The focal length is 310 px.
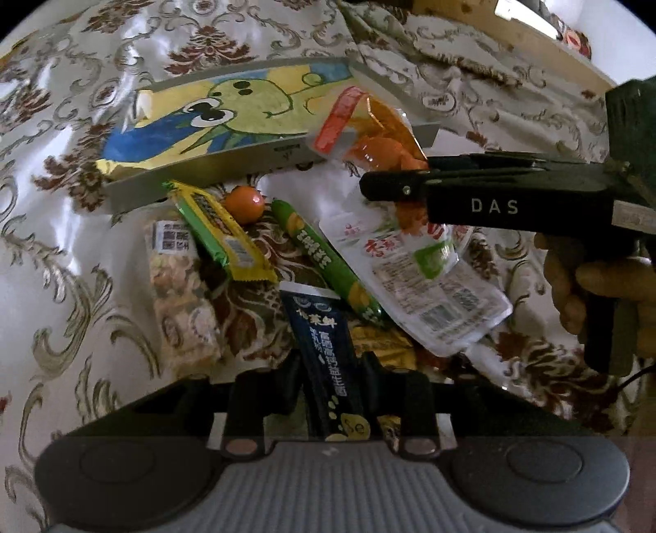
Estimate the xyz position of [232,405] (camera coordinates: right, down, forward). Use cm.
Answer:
(-2.8, 3.4, 7.7)

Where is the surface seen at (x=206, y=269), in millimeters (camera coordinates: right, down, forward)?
(-92, -11, 209)

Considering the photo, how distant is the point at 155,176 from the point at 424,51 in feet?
1.780

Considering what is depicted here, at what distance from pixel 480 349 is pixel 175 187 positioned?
26.2cm

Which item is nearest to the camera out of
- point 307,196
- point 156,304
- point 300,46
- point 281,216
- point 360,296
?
point 156,304

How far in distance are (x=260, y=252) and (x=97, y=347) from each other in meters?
0.134

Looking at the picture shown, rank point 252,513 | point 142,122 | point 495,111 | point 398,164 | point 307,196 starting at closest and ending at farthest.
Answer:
point 252,513 < point 398,164 < point 307,196 < point 142,122 < point 495,111

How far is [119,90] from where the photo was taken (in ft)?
1.035

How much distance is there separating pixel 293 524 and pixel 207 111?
1.380ft

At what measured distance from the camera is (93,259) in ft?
0.619

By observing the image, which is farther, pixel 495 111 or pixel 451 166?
pixel 495 111

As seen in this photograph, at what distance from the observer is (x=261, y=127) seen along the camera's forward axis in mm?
312

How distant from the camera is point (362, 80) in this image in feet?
1.310

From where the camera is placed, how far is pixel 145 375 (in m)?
0.142

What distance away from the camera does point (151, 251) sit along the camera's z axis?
0.173 meters

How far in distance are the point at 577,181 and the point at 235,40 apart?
607mm

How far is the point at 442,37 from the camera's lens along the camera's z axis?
43.8 cm

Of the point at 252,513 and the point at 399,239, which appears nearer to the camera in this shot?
the point at 252,513

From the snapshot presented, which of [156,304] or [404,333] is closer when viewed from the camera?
[156,304]

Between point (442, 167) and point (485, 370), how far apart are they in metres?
0.150

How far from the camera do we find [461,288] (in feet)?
0.757

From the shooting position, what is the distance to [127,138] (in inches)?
10.28

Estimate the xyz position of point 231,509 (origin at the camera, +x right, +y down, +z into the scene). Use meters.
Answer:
(-0.017, 0.039, 0.040)
